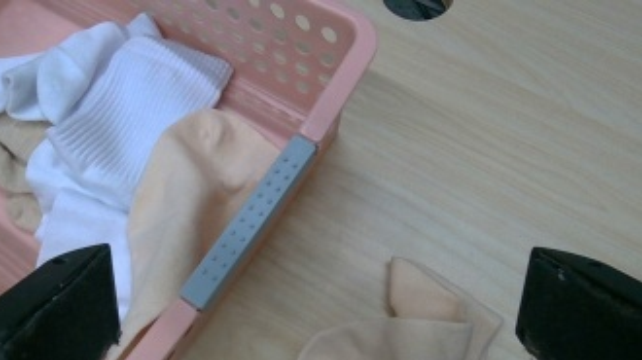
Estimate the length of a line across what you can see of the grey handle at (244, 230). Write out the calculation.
True span ≈ 7.9 cm
Opposite edges: (190, 304), (310, 141)
Span in the image = √((310 − 190)² + (304 − 141)²) = 202 px
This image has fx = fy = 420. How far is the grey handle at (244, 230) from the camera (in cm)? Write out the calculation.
Distance = focal length × true span ÷ span in the image = 420 × 7.9 ÷ 202 = 16.4 cm
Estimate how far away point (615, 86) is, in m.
0.260
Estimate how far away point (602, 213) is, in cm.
23.7
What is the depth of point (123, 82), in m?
0.258
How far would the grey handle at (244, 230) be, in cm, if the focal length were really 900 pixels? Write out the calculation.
Distance = focal length × true span ÷ span in the image = 900 × 7.9 ÷ 202 = 35.2 cm
